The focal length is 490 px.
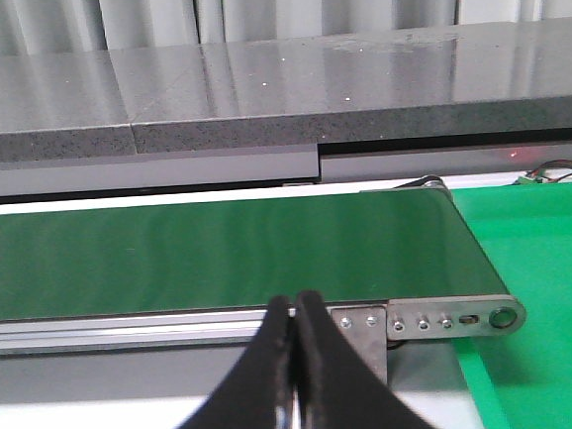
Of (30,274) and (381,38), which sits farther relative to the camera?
(381,38)

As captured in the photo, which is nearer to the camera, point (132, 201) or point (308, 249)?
point (308, 249)

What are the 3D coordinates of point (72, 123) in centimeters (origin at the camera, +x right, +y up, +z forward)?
(-26.2, 11.2, 60.1)

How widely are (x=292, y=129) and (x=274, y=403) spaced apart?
517mm

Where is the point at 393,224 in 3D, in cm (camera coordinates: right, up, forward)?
(8.2, -0.8, 37.3)

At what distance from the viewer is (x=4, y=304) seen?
32.2 cm

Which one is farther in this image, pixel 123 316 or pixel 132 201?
pixel 132 201

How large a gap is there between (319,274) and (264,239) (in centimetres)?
6.3

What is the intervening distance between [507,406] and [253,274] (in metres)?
0.17

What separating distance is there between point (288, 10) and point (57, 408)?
103.8 cm

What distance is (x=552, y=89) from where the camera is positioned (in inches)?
22.51

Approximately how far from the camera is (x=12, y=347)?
313mm

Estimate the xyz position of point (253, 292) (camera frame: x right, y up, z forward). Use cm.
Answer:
(-2.0, -5.0, 31.1)

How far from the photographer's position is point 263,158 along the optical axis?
1.979ft

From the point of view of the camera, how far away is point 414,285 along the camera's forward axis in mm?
305

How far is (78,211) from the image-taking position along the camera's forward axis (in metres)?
0.43

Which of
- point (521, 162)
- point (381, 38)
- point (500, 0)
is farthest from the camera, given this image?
point (500, 0)

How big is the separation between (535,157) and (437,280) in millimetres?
373

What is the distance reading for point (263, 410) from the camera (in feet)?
0.23

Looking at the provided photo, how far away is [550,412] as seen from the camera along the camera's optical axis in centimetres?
29.5

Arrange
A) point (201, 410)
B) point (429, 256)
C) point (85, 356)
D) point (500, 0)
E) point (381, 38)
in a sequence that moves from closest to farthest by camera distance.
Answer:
point (201, 410) → point (429, 256) → point (85, 356) → point (381, 38) → point (500, 0)

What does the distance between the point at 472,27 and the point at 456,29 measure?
0.04 metres

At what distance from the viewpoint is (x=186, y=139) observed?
0.58m
